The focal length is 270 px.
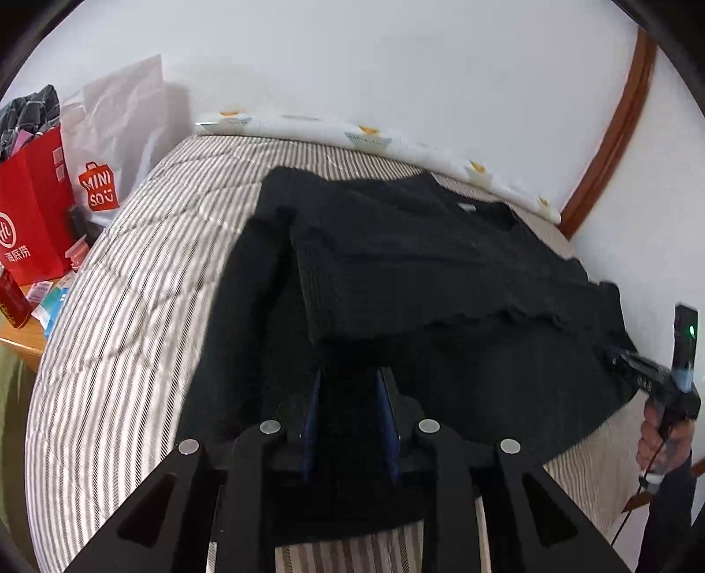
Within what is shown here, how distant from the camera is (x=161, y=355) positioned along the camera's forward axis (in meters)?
0.136

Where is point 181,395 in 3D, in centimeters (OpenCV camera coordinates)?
(-9.6, 5.1, 12.7)

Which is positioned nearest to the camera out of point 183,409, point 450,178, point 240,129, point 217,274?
point 183,409

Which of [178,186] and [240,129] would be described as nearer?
[178,186]

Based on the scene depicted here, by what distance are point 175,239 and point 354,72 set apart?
39.8 centimetres

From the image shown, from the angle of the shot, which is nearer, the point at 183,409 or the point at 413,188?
the point at 183,409

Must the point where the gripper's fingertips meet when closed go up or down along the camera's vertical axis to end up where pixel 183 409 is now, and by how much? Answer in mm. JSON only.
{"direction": "down", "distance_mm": 21}

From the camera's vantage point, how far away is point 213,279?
183 millimetres

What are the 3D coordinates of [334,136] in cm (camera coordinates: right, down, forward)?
(-2.5, -28.2, 38.8)

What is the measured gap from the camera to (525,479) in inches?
2.03

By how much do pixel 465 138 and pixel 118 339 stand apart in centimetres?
60.5

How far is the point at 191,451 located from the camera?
0.199ft

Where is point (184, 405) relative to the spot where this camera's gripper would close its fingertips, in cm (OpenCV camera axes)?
(-8.8, 1.9, -1.2)

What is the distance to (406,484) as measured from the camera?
6.2 cm

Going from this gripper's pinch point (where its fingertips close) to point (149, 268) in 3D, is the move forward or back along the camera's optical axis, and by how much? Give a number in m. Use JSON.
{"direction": "forward", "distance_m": 0.039}

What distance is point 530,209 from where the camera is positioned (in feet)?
1.718

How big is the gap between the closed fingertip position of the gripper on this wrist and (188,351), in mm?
100

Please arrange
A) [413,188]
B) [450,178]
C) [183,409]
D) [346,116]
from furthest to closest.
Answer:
[450,178] > [346,116] > [413,188] > [183,409]

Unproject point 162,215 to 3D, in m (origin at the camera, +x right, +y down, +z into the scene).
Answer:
(-0.184, -0.088, 0.209)

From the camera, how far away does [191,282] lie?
17.5cm

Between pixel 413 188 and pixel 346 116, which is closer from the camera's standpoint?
pixel 413 188

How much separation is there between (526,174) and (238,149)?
620mm

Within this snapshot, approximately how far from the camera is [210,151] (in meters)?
0.309

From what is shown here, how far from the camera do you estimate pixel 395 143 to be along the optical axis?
0.413 metres

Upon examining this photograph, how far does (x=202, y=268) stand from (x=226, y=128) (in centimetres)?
31.4

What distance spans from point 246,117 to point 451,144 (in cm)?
38.5

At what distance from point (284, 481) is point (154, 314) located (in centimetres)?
15.2
